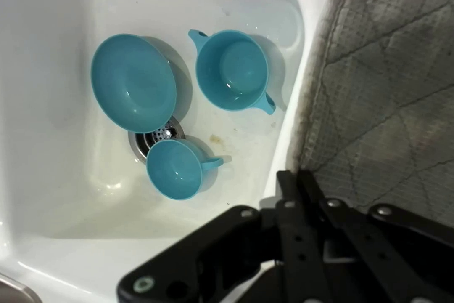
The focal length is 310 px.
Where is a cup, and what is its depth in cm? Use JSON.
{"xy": [173, 168], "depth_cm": 50.7}
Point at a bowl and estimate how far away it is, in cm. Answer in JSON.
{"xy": [133, 82], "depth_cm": 48.0}
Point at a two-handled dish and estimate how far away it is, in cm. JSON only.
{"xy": [232, 70], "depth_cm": 42.5}
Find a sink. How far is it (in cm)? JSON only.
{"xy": [46, 126], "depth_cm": 46.2}
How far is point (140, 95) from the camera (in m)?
0.485
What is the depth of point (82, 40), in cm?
46.2
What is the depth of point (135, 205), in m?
0.548
